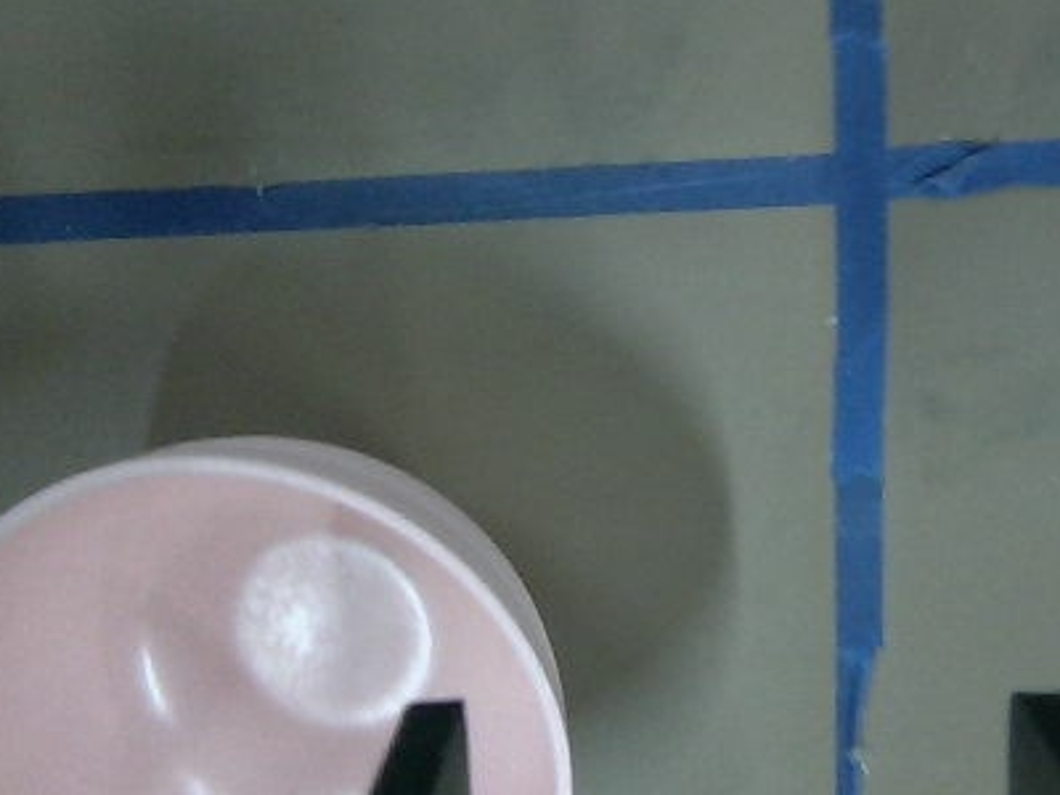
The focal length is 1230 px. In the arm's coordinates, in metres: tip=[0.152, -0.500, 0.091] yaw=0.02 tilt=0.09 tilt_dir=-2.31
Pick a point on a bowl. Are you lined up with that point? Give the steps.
Bowl: pixel (226, 708)
Spot straight below the gripper: (734, 515)
Offset right in the picture ≈ -0.108 m
Offset up in the picture ≈ -0.041 m
Picture right, in the arm's axes = (cos(yaw), sin(yaw)) = (cos(0.02), sin(0.02)) = (1.000, 0.020)
Picture up, in the arm's axes = (-sin(yaw), cos(yaw)) = (-0.020, 1.000)
Move = offset right × picture right + offset up × picture up = -0.108 × (1.000, 0.020) + (-0.041) × (-0.020, 1.000) = (-0.107, -0.043) m
New position = tip + move = (0.152, -0.500) + (-0.107, -0.043) = (0.045, -0.543) m
Distance to move = √((-0.107)² + (-0.043)²) = 0.115 m
Lined up (within 0.02 m)? 0.115 ≥ 0.02, so no
